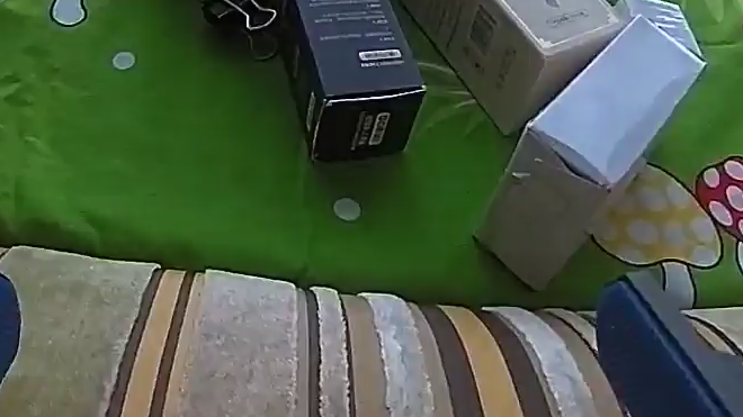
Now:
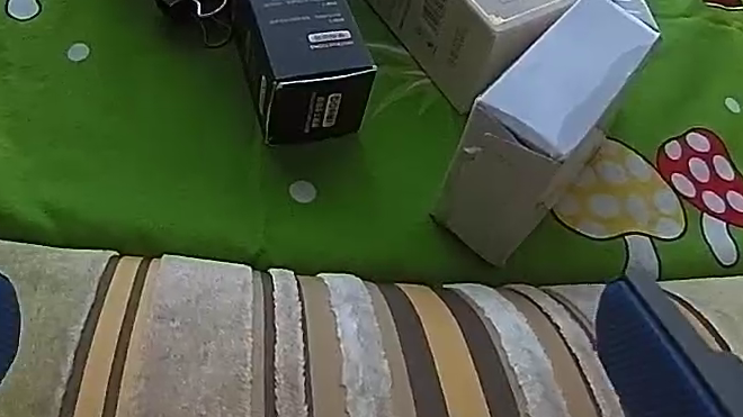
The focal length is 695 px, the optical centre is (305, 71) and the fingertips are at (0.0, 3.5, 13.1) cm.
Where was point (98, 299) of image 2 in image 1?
[142, 313]
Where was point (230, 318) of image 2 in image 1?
[275, 337]
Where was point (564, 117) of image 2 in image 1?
[612, 145]
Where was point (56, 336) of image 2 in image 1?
[100, 350]
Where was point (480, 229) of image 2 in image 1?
[522, 253]
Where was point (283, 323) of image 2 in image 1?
[327, 342]
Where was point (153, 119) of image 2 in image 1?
[199, 131]
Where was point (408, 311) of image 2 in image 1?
[450, 334]
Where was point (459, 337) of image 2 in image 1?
[501, 362]
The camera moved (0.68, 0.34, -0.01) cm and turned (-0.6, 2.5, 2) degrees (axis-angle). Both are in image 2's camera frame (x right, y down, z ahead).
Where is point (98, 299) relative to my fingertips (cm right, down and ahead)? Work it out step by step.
Same point in image 1: (142, 313)
Lens distortion: too large to triangulate
Estimated depth ≈ 17.3 cm
Right of the camera ≈ -5.5 cm
Down from the camera ≈ 6.1 cm
Offset = (right, down, depth) - fingertips = (-5.5, 6.1, 17.3) - (0.0, 3.5, 13.1) = (-5.5, 2.6, 4.2) cm
Between the fingers? no
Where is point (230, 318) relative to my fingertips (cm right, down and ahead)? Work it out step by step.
Same point in image 1: (275, 337)
Lens distortion: too large to triangulate
Estimated depth ≈ 17.2 cm
Right of the camera ≈ -2.0 cm
Down from the camera ≈ 6.4 cm
Offset = (right, down, depth) - fingertips = (-2.0, 6.4, 17.2) - (0.0, 3.5, 13.1) = (-2.0, 2.9, 4.1) cm
Between the fingers? no
